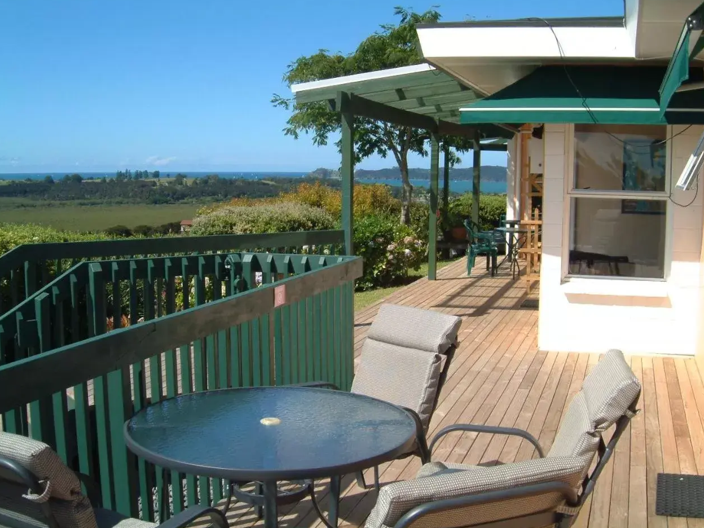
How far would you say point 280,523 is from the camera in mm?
3114

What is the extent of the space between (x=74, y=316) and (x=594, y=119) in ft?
13.9

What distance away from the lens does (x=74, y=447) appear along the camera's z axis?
3.38 meters

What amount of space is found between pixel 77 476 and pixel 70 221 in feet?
46.5

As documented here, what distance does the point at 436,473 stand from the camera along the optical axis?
257 centimetres

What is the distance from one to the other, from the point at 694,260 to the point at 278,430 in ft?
15.8

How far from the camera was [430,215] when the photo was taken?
11.1 meters

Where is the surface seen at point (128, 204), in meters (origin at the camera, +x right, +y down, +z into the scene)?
(-7.13, -1.90, 22.40)

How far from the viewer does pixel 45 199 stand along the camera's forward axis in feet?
61.6

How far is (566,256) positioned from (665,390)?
160 centimetres

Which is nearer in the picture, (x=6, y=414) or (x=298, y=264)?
(x=6, y=414)

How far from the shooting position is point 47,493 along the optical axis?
1627mm

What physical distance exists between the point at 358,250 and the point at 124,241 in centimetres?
636

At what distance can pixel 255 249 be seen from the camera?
7119 millimetres

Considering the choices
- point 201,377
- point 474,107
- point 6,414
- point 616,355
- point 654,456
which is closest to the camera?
point 6,414

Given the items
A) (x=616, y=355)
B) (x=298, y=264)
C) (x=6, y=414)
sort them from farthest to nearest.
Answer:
(x=298, y=264) > (x=616, y=355) > (x=6, y=414)

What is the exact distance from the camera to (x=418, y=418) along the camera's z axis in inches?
110

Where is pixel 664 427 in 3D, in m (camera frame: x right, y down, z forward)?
(1.96, 1.03, 4.42)

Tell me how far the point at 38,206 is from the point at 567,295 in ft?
49.2

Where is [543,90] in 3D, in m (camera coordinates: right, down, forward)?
(1.64, -1.49, 6.03)

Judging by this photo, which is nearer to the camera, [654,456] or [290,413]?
[290,413]

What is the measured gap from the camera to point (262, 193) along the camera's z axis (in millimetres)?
22646

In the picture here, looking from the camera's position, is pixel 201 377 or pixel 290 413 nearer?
pixel 290 413
